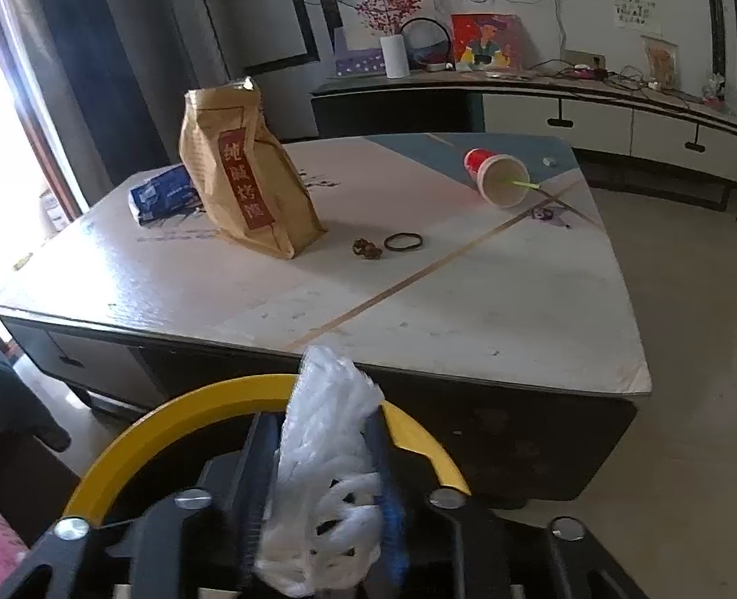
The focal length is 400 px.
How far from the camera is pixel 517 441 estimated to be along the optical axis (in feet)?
1.288

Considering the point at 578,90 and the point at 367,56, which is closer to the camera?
the point at 578,90

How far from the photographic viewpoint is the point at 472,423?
38.9 cm

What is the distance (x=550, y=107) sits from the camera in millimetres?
1322

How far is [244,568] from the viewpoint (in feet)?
0.194

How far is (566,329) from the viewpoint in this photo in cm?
37.8

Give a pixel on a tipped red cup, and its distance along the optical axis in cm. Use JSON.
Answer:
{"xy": [496, 174], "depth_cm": 54.9}

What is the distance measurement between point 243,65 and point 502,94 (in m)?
1.340

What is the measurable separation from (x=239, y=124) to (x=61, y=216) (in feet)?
8.811

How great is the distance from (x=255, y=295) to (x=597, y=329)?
0.402m

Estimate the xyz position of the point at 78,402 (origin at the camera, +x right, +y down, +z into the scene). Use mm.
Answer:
(-879, 305, 973)

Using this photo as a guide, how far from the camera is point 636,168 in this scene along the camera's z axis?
1.365 metres

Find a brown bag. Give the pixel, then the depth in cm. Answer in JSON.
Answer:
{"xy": [244, 174], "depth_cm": 47.4}

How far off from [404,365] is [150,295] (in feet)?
1.324

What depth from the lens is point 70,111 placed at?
1191 millimetres

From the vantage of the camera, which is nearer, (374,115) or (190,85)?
(374,115)

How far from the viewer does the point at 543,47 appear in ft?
4.799

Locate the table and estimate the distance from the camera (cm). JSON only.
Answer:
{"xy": [447, 318], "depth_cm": 41.3}

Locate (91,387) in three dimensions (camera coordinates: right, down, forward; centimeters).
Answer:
(-63.4, 19.7, 75.7)

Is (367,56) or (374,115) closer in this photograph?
(374,115)
